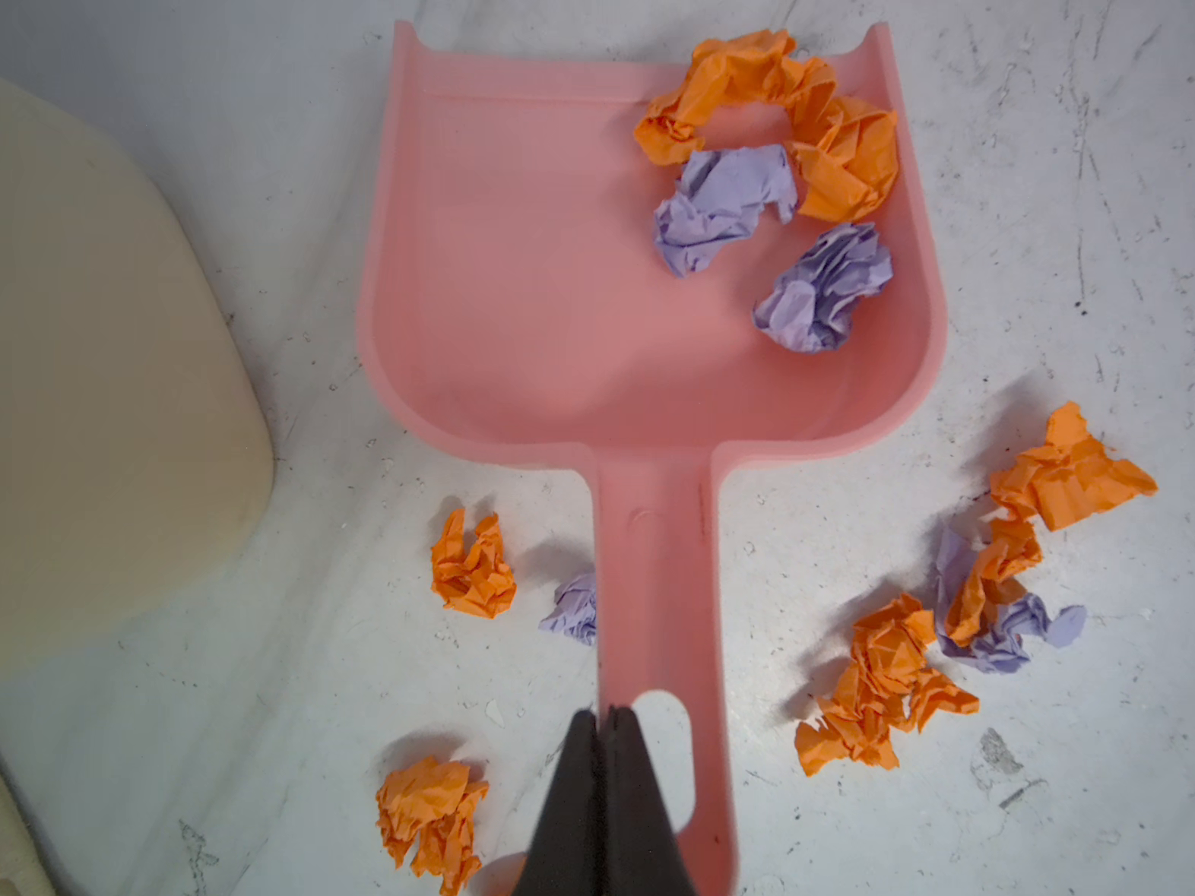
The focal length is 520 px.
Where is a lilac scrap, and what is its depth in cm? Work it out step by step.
Pixel: (729, 182)
Edge pixels: (655, 235), (788, 161)
Span in the image = sqrt((788 - 655)^2 + (235 - 161)^2) = 152 px
Actual span ≈ 4.0 cm
Distance from the camera = focal length * actual span / span in the image = 520 * 4.0 / 152 = 13.7 cm
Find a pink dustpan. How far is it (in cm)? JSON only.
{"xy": [546, 356], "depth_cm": 14.5}
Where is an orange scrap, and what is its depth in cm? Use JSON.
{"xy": [470, 580], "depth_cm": 19.7}
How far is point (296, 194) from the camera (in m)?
0.208
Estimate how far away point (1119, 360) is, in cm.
17.7
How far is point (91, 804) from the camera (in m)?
0.248
